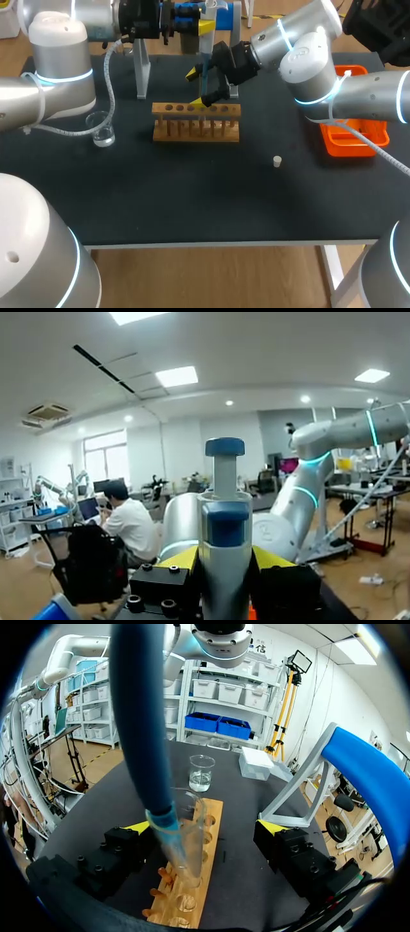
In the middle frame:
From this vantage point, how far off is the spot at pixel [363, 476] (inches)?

About 131.5 in.

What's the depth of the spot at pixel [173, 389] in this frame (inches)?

About 141.4 in.

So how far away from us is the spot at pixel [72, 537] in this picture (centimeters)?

About 99.5 cm.

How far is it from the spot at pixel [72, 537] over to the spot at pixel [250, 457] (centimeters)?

About 485.1 cm.

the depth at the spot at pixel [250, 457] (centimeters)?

About 536.3 cm.

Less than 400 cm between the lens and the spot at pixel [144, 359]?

Yep.

